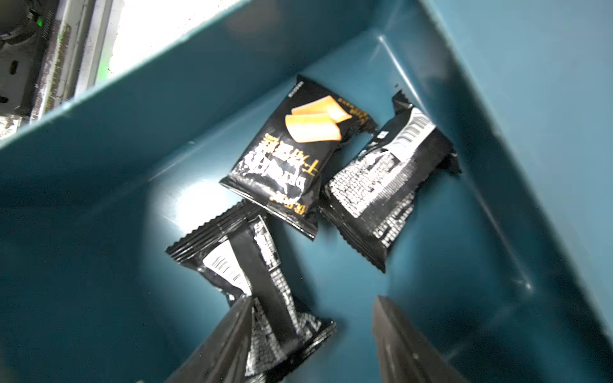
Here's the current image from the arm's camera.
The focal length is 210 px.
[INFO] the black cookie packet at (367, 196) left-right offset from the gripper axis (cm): 3 right
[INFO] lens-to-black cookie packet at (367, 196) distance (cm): 11
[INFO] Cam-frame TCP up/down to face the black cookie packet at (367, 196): up
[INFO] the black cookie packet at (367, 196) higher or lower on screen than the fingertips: higher
